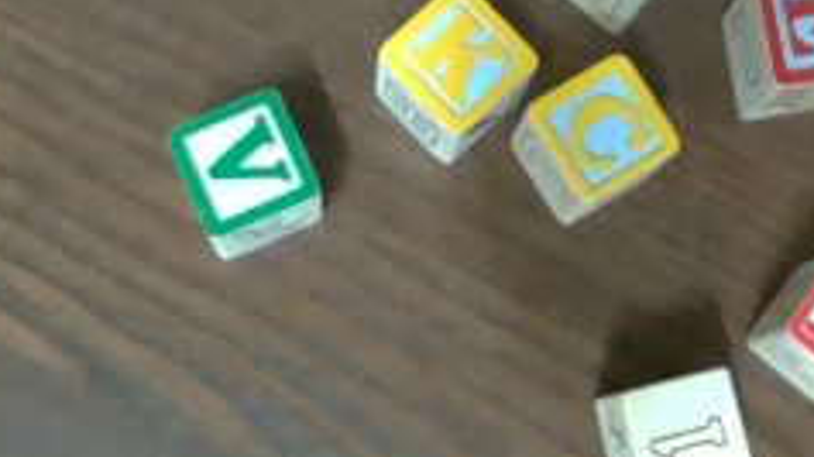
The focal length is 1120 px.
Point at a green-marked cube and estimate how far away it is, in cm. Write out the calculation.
Pixel: (235, 146)
Endpoints: (194, 197), (304, 149)
Span in pixels = sqrt((304 - 194)^2 + (197 - 149)^2) = 120 px
Real span ≈ 3.0 cm
Distance from the camera = focal length * real span / span in pixels = 1120 * 3.0 / 120 = 28.0 cm
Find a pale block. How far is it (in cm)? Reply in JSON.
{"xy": [671, 424], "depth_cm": 27.7}
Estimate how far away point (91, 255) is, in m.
0.302
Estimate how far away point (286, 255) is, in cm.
30.5
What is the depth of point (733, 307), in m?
0.311
